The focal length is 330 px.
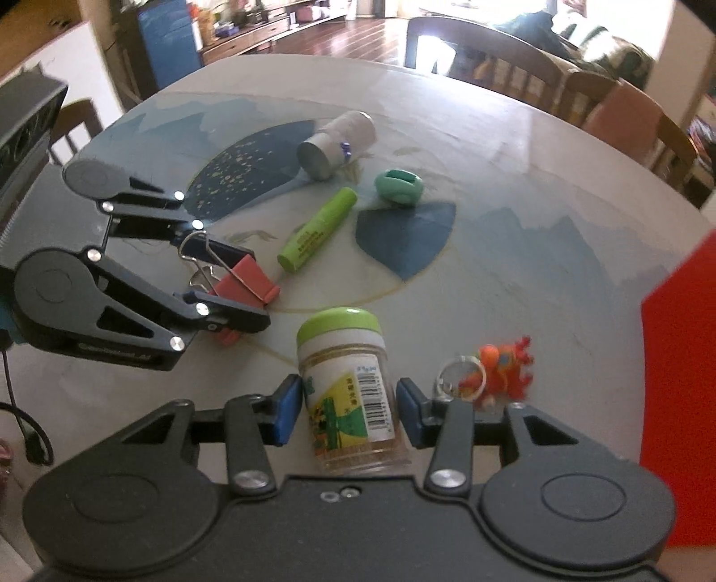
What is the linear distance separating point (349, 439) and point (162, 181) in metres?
0.309

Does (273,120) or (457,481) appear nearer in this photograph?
(457,481)

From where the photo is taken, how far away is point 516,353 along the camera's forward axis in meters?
0.179

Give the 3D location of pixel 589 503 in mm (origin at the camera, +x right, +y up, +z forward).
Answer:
(44, -36, 42)

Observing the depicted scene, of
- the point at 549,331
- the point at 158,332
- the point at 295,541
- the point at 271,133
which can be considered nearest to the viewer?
the point at 295,541

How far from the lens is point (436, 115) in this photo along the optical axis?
33.6cm

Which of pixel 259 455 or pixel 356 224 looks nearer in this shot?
pixel 259 455

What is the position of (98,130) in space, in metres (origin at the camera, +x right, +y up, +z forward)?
(-0.603, 0.419, 0.535)

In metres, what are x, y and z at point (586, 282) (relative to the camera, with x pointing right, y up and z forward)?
(0.189, 0.020, 0.222)

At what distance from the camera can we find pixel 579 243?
0.793ft

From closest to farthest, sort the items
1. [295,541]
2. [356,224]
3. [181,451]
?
[295,541]
[181,451]
[356,224]

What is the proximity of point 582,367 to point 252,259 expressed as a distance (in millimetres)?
232

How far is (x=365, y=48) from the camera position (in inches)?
96.77

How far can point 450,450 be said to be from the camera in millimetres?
67

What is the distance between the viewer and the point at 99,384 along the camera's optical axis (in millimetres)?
180

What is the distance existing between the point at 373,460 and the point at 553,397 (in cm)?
13.6

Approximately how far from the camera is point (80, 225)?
0.121 meters

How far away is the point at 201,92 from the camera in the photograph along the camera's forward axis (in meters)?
0.394

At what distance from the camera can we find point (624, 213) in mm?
269

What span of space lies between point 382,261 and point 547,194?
0.625 feet

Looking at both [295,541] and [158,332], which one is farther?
[158,332]

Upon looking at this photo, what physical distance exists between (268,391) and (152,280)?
130 millimetres

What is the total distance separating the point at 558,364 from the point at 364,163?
23.1 centimetres
